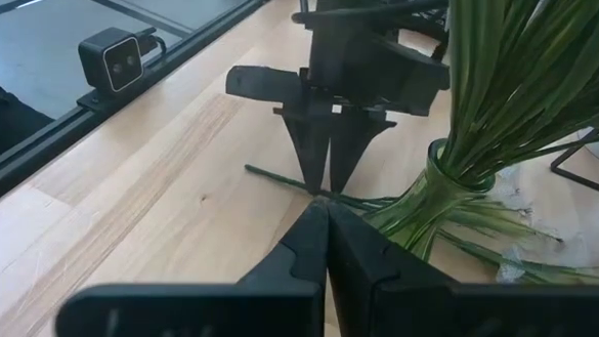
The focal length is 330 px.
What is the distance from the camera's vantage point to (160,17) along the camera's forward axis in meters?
1.931

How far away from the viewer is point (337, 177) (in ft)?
0.969

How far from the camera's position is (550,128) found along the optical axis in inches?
4.79

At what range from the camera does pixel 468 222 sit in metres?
0.310

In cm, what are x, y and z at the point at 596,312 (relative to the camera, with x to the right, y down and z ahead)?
(3.1, 1.5, 3.4)

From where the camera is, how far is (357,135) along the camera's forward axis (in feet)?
0.919

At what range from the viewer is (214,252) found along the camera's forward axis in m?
0.240

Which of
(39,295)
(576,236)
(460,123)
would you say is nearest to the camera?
(460,123)

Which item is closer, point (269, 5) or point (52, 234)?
point (52, 234)

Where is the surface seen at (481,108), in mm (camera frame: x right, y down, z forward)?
(73, -24, 132)

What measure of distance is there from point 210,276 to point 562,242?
1.094 ft

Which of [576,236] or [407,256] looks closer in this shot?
[407,256]

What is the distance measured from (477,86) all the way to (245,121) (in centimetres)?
24.4

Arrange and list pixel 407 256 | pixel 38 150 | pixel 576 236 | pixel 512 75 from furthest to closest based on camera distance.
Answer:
pixel 576 236
pixel 38 150
pixel 512 75
pixel 407 256

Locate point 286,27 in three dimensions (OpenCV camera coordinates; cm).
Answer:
(-2.0, -21.0, 48.5)

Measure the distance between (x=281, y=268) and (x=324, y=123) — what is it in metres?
0.196

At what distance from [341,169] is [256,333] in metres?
0.263

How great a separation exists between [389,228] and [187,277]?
5.46 inches

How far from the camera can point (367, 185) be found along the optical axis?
315 mm

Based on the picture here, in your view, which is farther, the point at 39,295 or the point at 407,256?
the point at 39,295

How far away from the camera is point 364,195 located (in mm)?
307

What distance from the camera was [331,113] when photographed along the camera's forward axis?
9.54 inches

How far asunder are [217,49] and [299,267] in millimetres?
400
